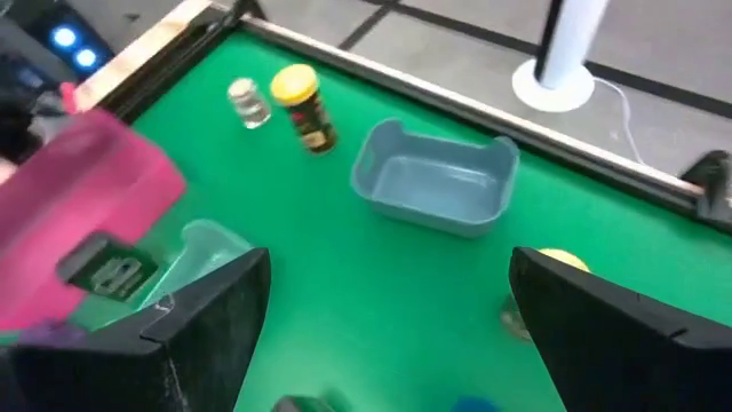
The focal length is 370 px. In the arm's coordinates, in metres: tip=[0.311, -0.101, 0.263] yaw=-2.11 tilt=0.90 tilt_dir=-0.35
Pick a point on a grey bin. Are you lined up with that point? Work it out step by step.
Grey bin: pixel (436, 182)
Spot straight below the gripper: (444, 369)
Gap right in the image ≈ 0.010 m (as if seen from straight overhead; perspective puts the point's pixel left of the landing spot)
Gap up in the image ≈ 0.198 m
Image right, in the arm's axes = (cos(yaw), sin(yaw)) = (cos(-2.11), sin(-2.11)) = (-0.513, -0.858)
Image up, in the arm's axes = (-sin(yaw), cos(yaw)) = (0.858, -0.513)
Move = gap right × image right + gap up × image up = 0.010 × (-0.513, -0.858) + 0.198 × (0.858, -0.513) = (0.165, -0.110) m
New position = tip + move = (0.311, -0.101) + (0.165, -0.110) = (0.476, -0.211) m
Length of the move = √(0.165² + (-0.110)²) = 0.198 m
Lined up (within 0.02 m)? 0.198 ≥ 0.02, so no
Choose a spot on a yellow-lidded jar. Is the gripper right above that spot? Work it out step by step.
Yellow-lidded jar: pixel (293, 87)
Spot straight below the gripper: (444, 369)
Gap right in the image ≈ -0.129 m
Gap up in the image ≈ 0.271 m
Image right, in the arm's axes = (cos(yaw), sin(yaw)) = (cos(-2.11), sin(-2.11)) = (-0.513, -0.858)
Image up, in the arm's axes = (-sin(yaw), cos(yaw)) = (0.858, -0.513)
Move = gap right × image right + gap up × image up = -0.129 × (-0.513, -0.858) + 0.271 × (0.858, -0.513) = (0.299, -0.028) m
New position = tip + move = (0.311, -0.101) + (0.299, -0.028) = (0.610, -0.129) m
Length of the move = √(0.299² + (-0.028)²) = 0.300 m
Lined up (within 0.02 m)? 0.300 ≥ 0.02, so no
